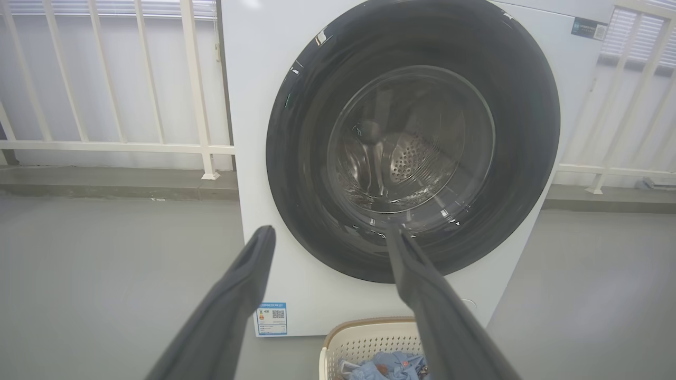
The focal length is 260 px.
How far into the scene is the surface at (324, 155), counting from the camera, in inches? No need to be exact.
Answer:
17
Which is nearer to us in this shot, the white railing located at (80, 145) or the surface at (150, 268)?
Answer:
surface at (150, 268)
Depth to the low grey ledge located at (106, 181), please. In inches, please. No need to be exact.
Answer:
45
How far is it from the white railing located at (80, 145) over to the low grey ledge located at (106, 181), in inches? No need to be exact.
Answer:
7
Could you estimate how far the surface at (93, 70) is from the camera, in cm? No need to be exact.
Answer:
98
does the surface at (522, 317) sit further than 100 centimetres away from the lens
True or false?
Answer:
False
